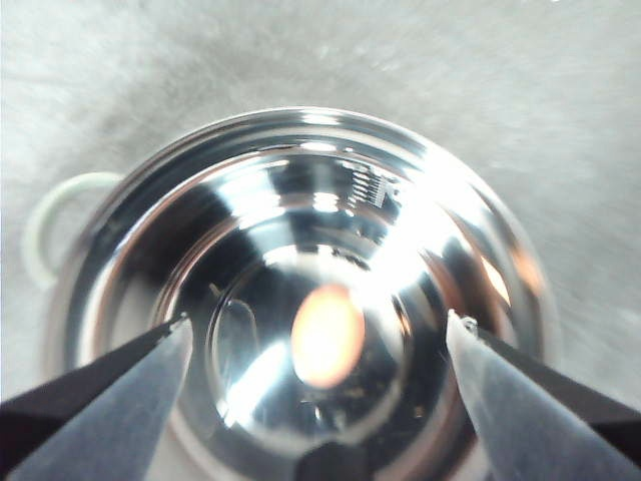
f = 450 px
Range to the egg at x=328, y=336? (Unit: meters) Around 0.275 m
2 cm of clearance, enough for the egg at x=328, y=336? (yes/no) No
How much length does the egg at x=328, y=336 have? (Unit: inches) Around 2.6 in
